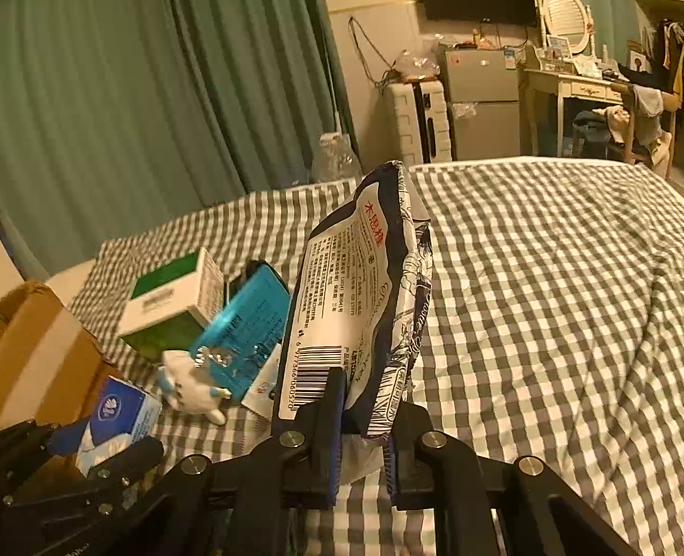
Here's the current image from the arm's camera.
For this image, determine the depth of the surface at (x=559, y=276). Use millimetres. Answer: Approx. 246 mm
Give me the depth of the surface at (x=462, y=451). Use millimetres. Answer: Approx. 67 mm
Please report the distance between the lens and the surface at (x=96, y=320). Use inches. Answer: Approx. 14.7 in
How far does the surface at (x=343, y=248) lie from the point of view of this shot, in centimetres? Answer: Approx. 15.2 cm
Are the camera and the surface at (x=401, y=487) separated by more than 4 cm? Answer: Yep
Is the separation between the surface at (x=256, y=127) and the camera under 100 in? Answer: Yep
